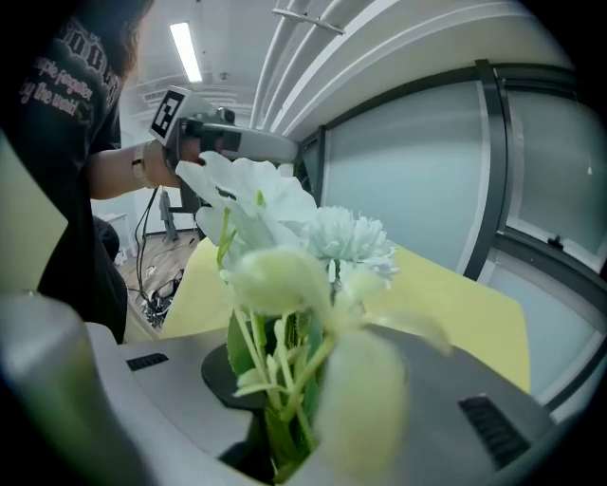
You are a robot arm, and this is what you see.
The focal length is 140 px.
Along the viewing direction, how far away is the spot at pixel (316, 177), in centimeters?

164.7 centimeters

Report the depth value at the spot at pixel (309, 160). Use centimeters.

191.6 centimeters

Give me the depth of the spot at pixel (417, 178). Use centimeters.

69.5 centimeters

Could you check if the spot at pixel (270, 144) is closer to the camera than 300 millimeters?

yep

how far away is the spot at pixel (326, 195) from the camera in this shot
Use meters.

1.646 meters

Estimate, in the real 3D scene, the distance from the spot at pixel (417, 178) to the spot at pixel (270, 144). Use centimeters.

97.2 centimeters

